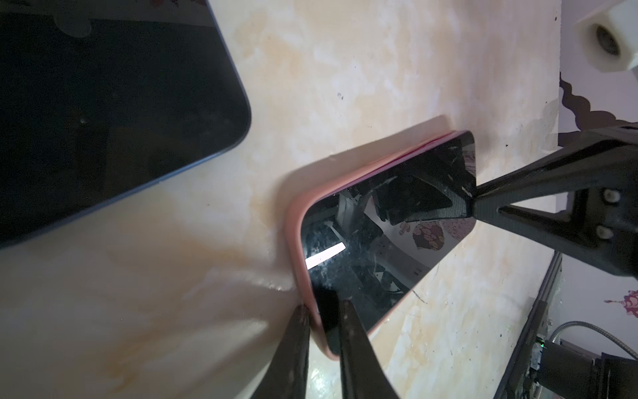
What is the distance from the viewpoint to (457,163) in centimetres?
14.7

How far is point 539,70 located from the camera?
0.33 metres

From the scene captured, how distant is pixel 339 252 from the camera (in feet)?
0.32

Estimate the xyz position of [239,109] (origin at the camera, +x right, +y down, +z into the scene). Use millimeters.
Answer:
(-26, -24, 70)

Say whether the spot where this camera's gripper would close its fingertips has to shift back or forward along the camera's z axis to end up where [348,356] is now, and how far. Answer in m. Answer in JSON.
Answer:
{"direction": "back", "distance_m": 0.028}

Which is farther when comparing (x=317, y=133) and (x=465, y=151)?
(x=465, y=151)

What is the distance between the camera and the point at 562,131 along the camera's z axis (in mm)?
479

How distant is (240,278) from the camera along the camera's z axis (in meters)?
0.08

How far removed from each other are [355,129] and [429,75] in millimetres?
80

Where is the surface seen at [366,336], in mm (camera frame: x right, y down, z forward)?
(14, 45, 73)

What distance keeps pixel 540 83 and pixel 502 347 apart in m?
0.36

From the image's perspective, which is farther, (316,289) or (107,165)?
(316,289)

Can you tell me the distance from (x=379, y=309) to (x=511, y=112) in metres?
0.28

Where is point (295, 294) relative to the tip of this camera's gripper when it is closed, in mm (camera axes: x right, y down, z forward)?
(-11, -9, 2)

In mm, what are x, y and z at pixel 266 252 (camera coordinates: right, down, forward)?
(-22, 23, 87)

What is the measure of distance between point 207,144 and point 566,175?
187 mm

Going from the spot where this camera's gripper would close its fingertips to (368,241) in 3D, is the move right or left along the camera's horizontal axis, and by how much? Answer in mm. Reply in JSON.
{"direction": "right", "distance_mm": 22}

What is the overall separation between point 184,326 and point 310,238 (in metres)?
0.05

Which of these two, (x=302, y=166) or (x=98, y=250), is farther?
(x=302, y=166)

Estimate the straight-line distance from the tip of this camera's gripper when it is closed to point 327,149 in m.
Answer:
0.07

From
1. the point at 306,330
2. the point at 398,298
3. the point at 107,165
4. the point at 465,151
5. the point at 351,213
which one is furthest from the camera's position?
the point at 465,151

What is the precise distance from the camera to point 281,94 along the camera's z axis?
0.09 meters

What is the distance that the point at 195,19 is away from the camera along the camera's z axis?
0.06m

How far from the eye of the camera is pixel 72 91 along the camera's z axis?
49 mm

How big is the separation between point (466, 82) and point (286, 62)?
16.8 centimetres

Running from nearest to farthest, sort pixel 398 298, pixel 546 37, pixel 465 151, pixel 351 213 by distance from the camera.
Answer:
pixel 351 213 → pixel 398 298 → pixel 465 151 → pixel 546 37

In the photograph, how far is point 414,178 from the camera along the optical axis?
12.3cm
